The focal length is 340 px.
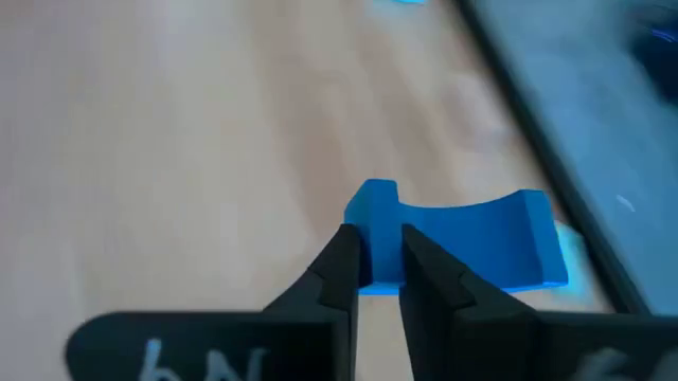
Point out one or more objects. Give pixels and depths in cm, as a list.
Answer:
- bright blue block (455,242): 10.4 cm

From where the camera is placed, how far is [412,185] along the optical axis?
28.8 cm

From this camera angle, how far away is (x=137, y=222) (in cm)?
21.4

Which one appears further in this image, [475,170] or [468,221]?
[475,170]

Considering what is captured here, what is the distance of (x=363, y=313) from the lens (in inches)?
9.27

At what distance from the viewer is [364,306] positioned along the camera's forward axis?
0.780 ft

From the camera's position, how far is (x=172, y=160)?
0.235m

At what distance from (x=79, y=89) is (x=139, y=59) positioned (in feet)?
0.153

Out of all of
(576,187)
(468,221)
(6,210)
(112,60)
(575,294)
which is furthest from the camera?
(576,187)

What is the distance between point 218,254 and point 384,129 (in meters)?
0.173

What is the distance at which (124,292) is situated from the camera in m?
0.198

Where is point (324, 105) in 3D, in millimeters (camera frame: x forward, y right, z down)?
(292, -11, -73)

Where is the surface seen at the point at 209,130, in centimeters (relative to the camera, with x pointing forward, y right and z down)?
(25.2, -9.6, -4.4)

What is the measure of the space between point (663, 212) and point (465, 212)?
1.501 feet

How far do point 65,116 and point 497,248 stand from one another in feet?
0.889

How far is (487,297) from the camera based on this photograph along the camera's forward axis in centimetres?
6.3

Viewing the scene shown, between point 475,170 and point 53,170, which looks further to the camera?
point 475,170

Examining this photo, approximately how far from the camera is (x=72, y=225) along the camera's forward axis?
203mm
